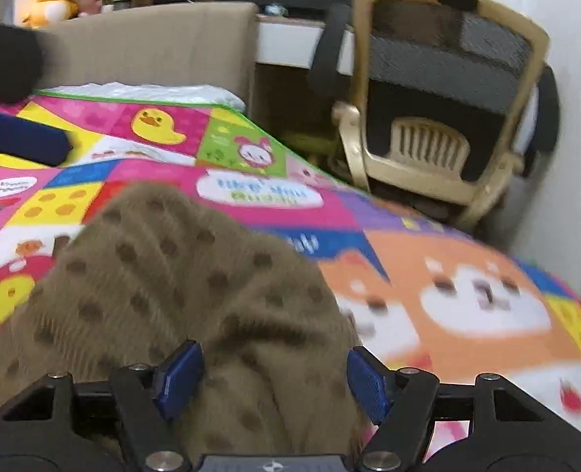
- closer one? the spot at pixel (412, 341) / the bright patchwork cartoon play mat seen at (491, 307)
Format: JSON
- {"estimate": "spot at pixel (412, 341)"}
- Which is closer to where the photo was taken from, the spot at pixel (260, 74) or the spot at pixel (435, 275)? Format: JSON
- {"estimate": "spot at pixel (435, 275)"}
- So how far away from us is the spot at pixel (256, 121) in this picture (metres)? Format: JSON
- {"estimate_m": 1.326}
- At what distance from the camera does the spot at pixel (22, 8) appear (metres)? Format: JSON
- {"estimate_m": 1.311}
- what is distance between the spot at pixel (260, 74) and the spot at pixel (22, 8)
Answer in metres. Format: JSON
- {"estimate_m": 1.492}
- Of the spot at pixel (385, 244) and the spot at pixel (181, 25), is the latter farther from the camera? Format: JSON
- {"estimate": true}
